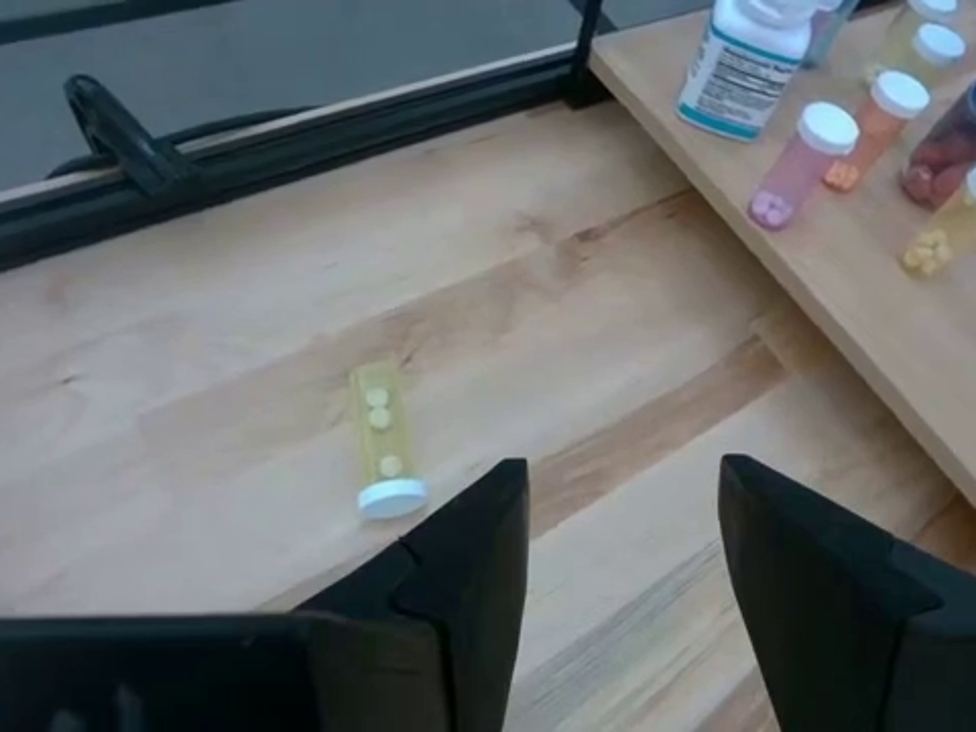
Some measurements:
In the camera image, which way does the gripper travel when it goes straight from the yellow vial at [381, 432] over to the white labelled bottle at [745, 59]: left or right?
right
Where, left or right, would the white labelled bottle at [745, 59] be in a left-right mirrored copy of the picture?
left
